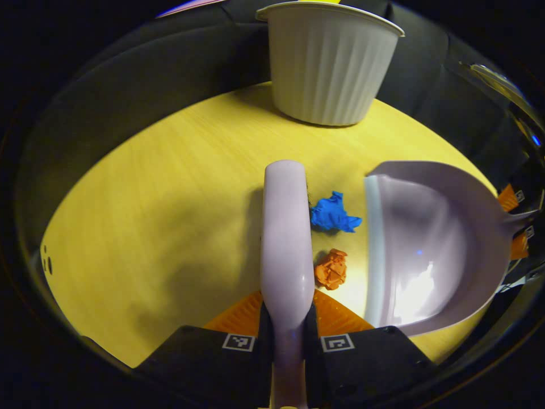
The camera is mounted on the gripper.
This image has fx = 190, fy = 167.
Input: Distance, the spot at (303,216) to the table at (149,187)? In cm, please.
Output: Looks like 19.8 cm.
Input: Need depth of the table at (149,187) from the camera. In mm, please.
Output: Somewhere near 194 mm.
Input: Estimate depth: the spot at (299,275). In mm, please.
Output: Maybe 90 mm.
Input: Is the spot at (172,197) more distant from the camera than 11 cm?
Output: yes
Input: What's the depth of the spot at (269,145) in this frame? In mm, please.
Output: The depth is 220 mm.
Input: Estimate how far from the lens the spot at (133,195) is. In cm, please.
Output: 18.8 cm or so.
